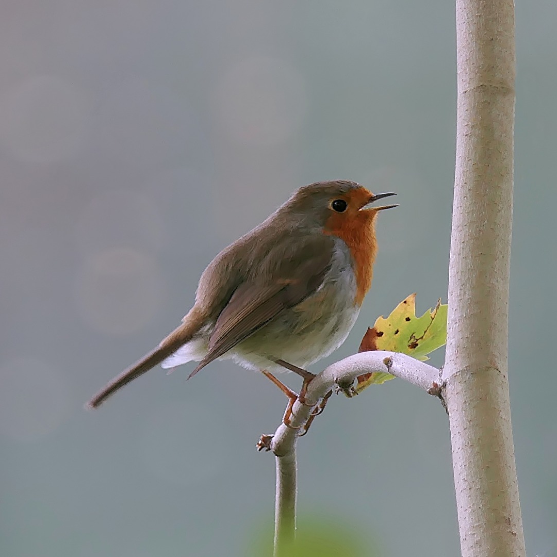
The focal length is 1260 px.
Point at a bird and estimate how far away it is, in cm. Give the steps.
Position in the image: (279, 291)
Edges: (91, 408), (394, 193)
Span in pixels = √((394 - 91)² + (408 - 193)²) = 372 px
Actual span ≈ 13.0 cm
Distance from the camera = focal length · actual span / span in pixels = 1260 · 13.0 / 372 = 44.0 cm
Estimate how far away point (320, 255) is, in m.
0.445
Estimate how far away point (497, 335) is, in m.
0.268
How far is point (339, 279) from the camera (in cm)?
44.1
